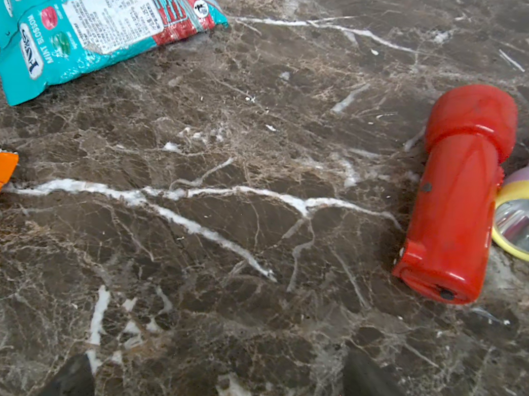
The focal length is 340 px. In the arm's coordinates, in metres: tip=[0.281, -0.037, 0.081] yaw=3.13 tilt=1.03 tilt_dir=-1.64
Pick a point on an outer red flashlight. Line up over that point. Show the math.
Outer red flashlight: at (469, 136)
Going straight down, the gripper lands at: (203, 388)
Gap right in the image ≈ 0.149 m
Gap up in the image ≈ 0.116 m
Image right, in the arm's axes = (cos(yaw), sin(yaw)) = (cos(3.13), sin(3.13)) = (-1.000, 0.012)
Image up, in the arm's axes = (-sin(yaw), cos(yaw)) = (-0.012, -1.000)
Move = gap right · image right + gap up · image up = 0.149 · (-1.000, 0.012) + 0.116 · (-0.012, -1.000) = (-0.150, -0.114) m
New position = tip + move = (0.281, -0.037) + (-0.150, -0.114) = (0.131, -0.151) m
Length of the move = √((-0.150)² + (-0.114)²) = 0.188 m
Lined up before the move (within 0.02 m)? 0.188 ≥ 0.02, so no
